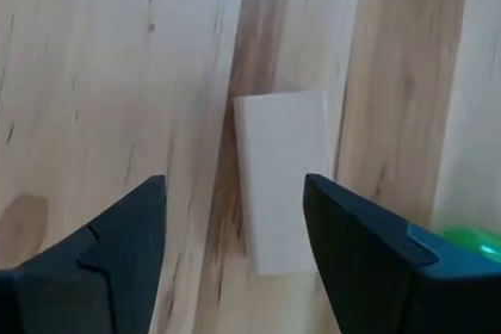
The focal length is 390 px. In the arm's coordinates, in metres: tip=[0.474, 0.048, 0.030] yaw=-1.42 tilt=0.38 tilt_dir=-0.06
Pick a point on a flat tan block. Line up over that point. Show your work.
Flat tan block: at (283, 178)
Where the gripper would land: (222, 176)
Offset right in the image ≈ 0.018 m
Offset up in the image ≈ 0.000 m
Image right, in the arm's axes = (cos(yaw), sin(yaw)) = (cos(-1.42), sin(-1.42)) = (0.150, -0.989)
Image up, in the arm's axes = (-sin(yaw), cos(yaw)) = (0.989, 0.150)
Move = offset right × image right + offset up × image up = 0.018 × (0.150, -0.989) + 0.000 × (0.989, 0.150) = (0.003, -0.018) m
Goal = tip + move = (0.474, 0.048) + (0.003, -0.018) = (0.477, 0.030) m
Distance to move = √(0.003² + (-0.018)²) = 0.018 m
Lined up before the move (within 0.02 m)? 0.018 < 0.02, so yes
